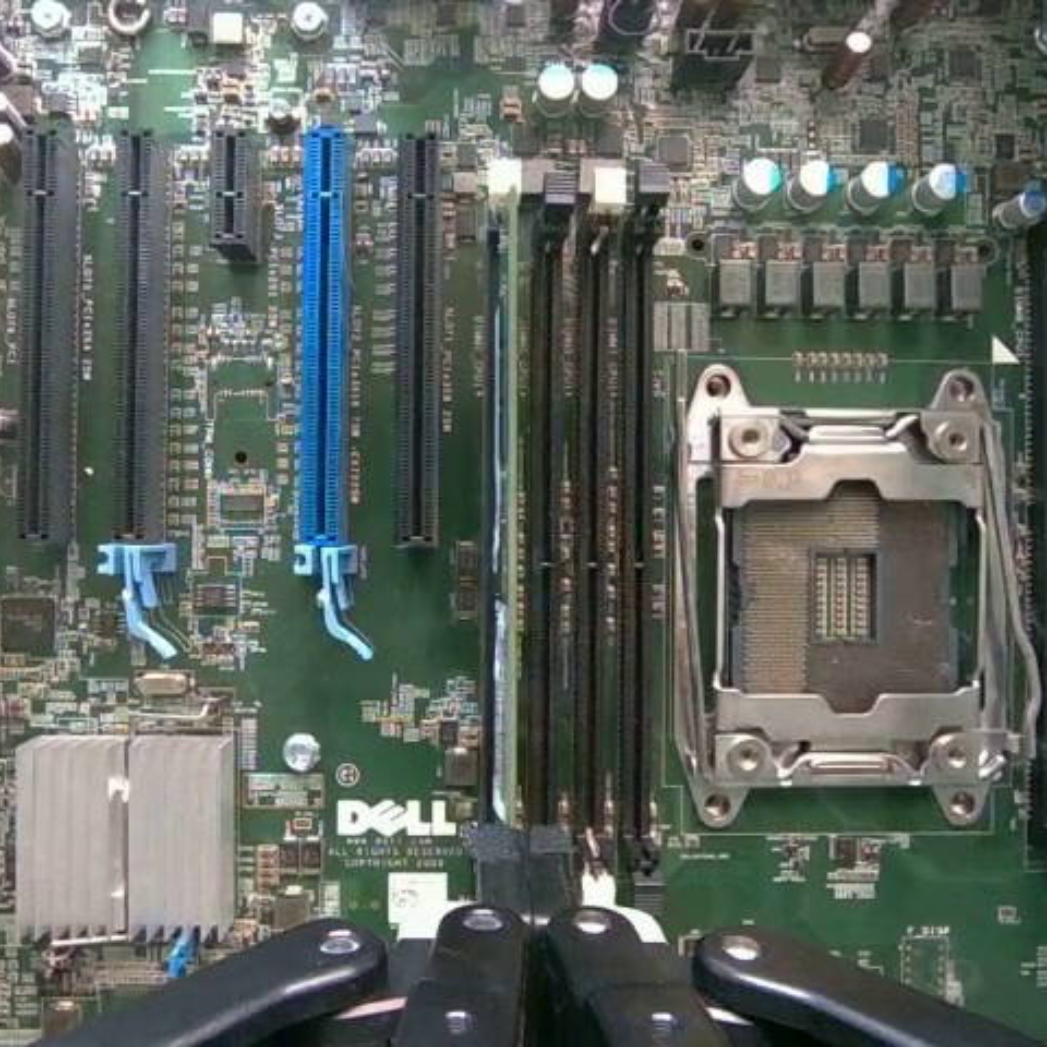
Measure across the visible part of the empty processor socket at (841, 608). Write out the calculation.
True size ≈ 8.4 cm
Edge pixels: (837, 785), (847, 410)
Apparent size = √((847 − 837)² + (785 − 410)²) = 375 px
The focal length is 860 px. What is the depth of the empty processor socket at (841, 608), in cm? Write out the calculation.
Depth = focal length × true size ÷ apparent size = 860 × 8.4 ÷ 375 = 19.3 cm
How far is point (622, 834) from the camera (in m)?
0.191
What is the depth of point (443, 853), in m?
0.194
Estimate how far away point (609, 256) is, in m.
0.192
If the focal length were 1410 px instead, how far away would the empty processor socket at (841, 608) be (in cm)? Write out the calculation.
Depth = focal length × true size ÷ apparent size = 1410 × 8.4 ÷ 375 = 31.6 cm
